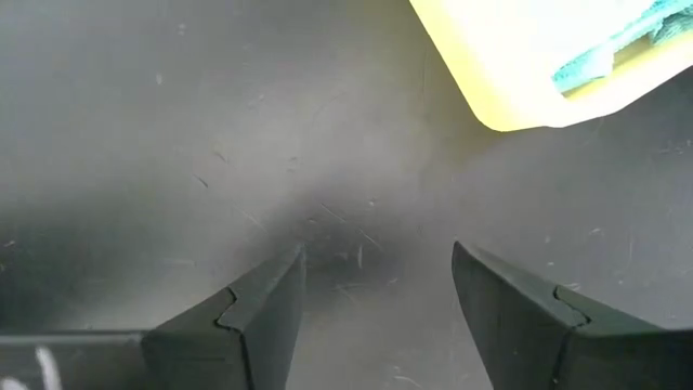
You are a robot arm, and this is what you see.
the light blue cloth towel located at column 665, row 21 alignment move from the tool axis: Right: 14 cm and up: 8 cm.
the light blue cloth towel range from camera: 17 cm.
